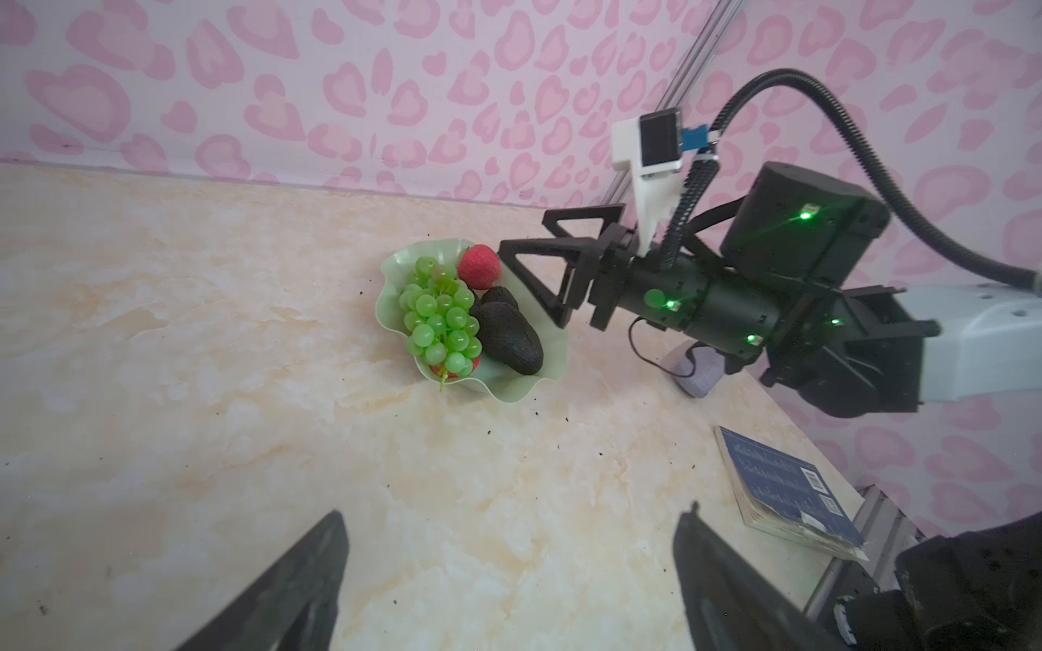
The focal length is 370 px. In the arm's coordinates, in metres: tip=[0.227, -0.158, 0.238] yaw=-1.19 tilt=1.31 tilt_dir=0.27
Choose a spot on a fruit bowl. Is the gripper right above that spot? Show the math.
Fruit bowl: at (554, 362)
Spot straight below the gripper: below the image
Error right in the image ≈ 0.133 m
Error up in the image ≈ 0.241 m
Image right, in the arm's axes = (cos(yaw), sin(yaw)) = (cos(-1.19), sin(-1.19)) = (0.372, -0.928)
Image up, in the arm's axes = (-sin(yaw), cos(yaw)) = (0.928, 0.372)
Move = error right × image right + error up × image up = 0.133 × (0.372, -0.928) + 0.241 × (0.928, 0.372) = (0.273, -0.034) m
Goal = tip + move = (0.227, -0.158) + (0.273, -0.034) = (0.500, -0.192) m
Length of the move = √(0.273² + (-0.034)²) = 0.275 m
Lined up (within 0.02 m)? 0.275 ≥ 0.02, so no
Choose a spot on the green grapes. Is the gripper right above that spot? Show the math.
Green grapes: at (440, 321)
Spot straight below the gripper: below the image
Error right in the image ≈ -0.003 m
Error up in the image ≈ 0.225 m
Image right, in the arm's axes = (cos(yaw), sin(yaw)) = (cos(-1.19), sin(-1.19)) = (0.372, -0.928)
Image up, in the arm's axes = (-sin(yaw), cos(yaw)) = (0.928, 0.372)
Move = error right × image right + error up × image up = -0.003 × (0.372, -0.928) + 0.225 × (0.928, 0.372) = (0.208, 0.086) m
Goal = tip + move = (0.227, -0.158) + (0.208, 0.086) = (0.435, -0.072) m
Length of the move = √(0.208² + 0.086²) = 0.225 m
Lined up (within 0.02 m)? 0.225 ≥ 0.02, so no
